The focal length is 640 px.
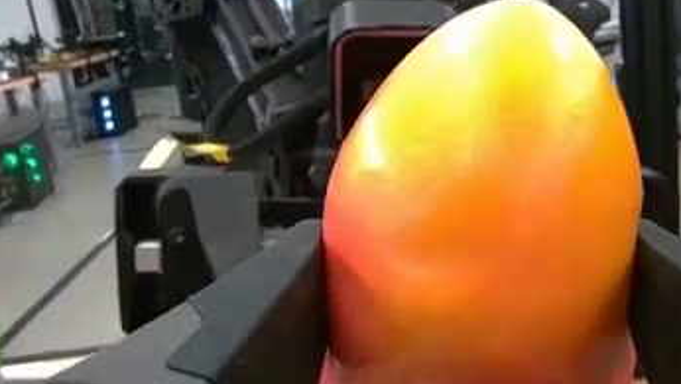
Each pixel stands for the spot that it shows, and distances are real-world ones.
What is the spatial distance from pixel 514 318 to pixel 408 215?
0.065ft

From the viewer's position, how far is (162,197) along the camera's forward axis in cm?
19.5

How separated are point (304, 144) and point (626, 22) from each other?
1.043ft

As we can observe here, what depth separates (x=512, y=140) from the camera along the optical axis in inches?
3.30

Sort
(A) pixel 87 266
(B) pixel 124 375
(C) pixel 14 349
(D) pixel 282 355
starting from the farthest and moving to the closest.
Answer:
(A) pixel 87 266 → (C) pixel 14 349 → (D) pixel 282 355 → (B) pixel 124 375

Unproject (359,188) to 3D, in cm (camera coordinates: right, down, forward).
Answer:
(0.3, -0.1, 9.3)

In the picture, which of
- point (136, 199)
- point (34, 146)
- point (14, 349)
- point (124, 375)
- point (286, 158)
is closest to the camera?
point (124, 375)

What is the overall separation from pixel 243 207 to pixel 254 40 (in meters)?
0.235

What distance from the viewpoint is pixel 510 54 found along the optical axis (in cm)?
8.7

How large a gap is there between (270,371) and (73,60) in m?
6.048

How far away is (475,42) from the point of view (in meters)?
0.089

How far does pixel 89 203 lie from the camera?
4586 millimetres

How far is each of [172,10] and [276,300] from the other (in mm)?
466

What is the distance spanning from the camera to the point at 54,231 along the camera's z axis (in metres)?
4.141

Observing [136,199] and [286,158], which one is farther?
[286,158]

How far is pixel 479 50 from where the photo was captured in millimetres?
88

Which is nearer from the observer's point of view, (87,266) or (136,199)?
(136,199)

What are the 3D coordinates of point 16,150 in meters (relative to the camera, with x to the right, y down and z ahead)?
(-2.200, -0.293, 4.601)

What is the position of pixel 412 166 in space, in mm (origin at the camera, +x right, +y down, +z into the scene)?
(10, -4, 87)

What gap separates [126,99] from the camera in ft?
19.605

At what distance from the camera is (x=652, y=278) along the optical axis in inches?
3.42

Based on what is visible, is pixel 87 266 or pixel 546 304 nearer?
pixel 546 304
